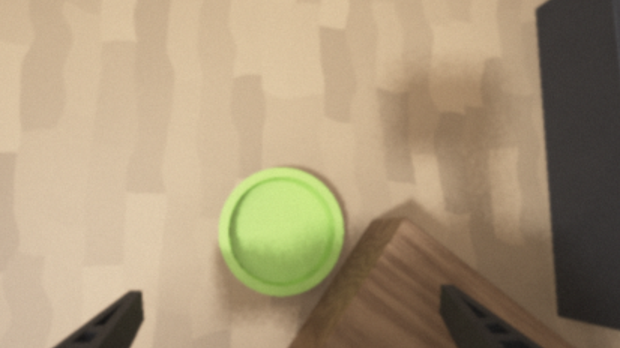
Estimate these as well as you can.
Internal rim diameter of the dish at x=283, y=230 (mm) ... 43
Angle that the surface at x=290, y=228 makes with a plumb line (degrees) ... 90
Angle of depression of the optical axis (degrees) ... 75
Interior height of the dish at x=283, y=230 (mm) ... 8
